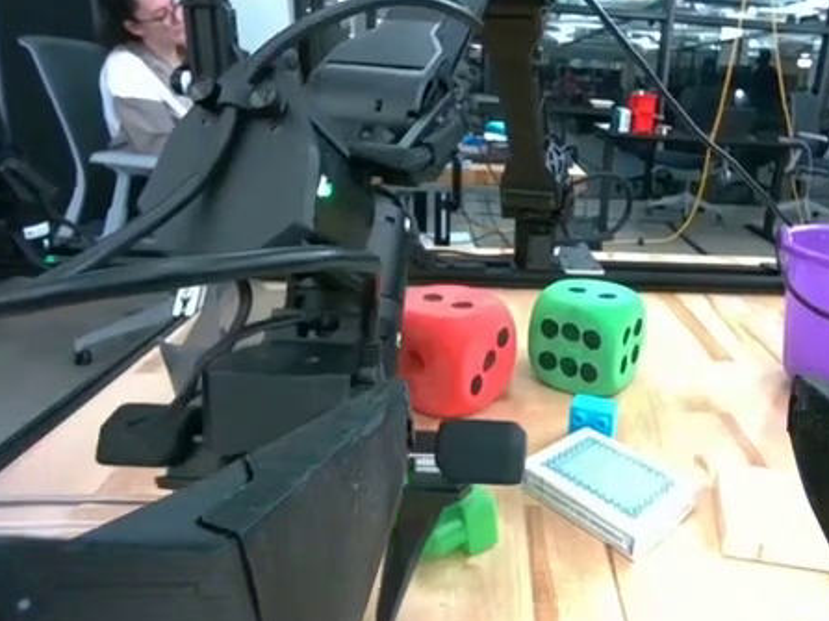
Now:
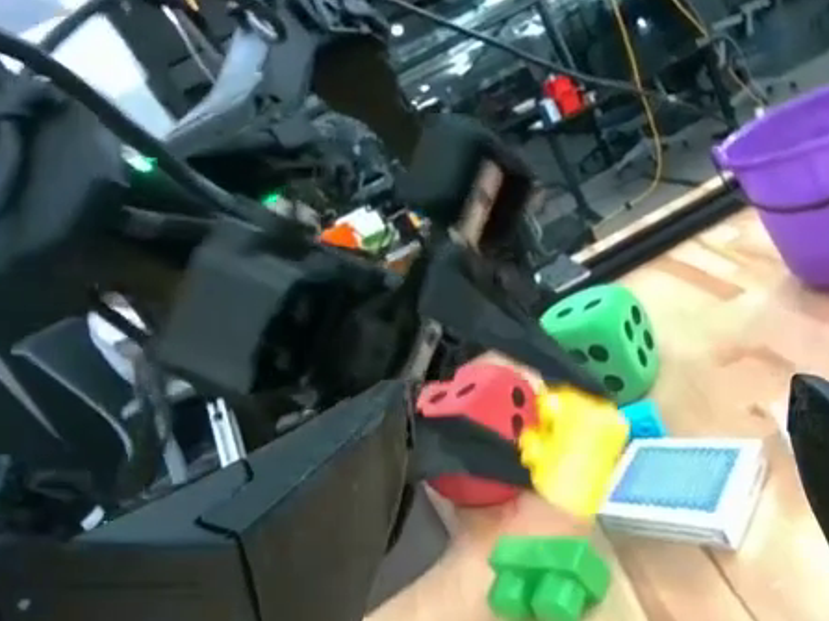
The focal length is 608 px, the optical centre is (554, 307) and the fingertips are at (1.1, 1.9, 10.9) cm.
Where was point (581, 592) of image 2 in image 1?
[461, 535]
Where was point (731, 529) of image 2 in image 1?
[640, 542]
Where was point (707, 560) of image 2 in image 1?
[605, 558]
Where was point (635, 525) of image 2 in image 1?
[556, 496]
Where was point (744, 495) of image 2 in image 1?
[665, 519]
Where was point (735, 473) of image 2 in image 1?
[665, 498]
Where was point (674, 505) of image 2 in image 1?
[600, 496]
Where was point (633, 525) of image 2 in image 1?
[554, 495]
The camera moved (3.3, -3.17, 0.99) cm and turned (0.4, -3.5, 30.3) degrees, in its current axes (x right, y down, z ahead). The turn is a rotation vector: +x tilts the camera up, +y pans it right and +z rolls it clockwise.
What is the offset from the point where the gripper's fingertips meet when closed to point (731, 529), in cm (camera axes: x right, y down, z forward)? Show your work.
Match in image 1: (640, 542)
Lens distortion: small
Without the rotation = (640, 542) rotated by (-0.4, 3.5, -30.3) degrees = (787, 464)
Disparity in y = 464 - 529 = -65 px
Pixels from centre = 464 - 307 = 157 px
Depth = (focal length · move down - pixels from centre · move ahead) / disparity = (608 · (-3.17) - 157 · 0.99) / (-65) = (-1927.36 - 155.43) / (-65) = -2082.79 / (-65) = 32.0 cm
Right of the camera = (x - centre x) · depth / focal length = (731 - 554) · 32.0 / 608 = 9.3 cm
Down from the camera = (y - centre y) · depth / focal length = (529 - 307) · 32.0 / 608 = 11.7 cm
Offset = (right, down, depth) - fingertips = (9.3, 11.7, 32.0) - (1.1, 1.9, 10.9) = (8.2, 9.8, 21.1) cm
Would closing now pinch that exact spot? no
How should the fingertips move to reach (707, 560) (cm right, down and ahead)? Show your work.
Match in image 1: (605, 558)
Lens distortion: small
Without the rotation = (605, 558) rotated by (-0.4, 3.5, -30.3) degrees = (764, 495)
Disparity in y = 495 - 560 = -65 px
Pixels from centre = 495 - 307 = 188 px
Depth = (focal length · move down - pixels from centre · move ahead) / disparity = (608 · (-3.17) - 188 · 0.99) / (-65) = (-1927.36 - 186.12) / (-65) = -2113.48 / (-65) = 32.5 cm
Right of the camera ≈ 8.3 cm
Down from the camera ≈ 13.7 cm
Offset = (right, down, depth) - fingertips = (8.3, 13.7, 32.5) - (1.1, 1.9, 10.9) = (7.2, 11.8, 21.6) cm
Would closing now pinch that exact spot? no
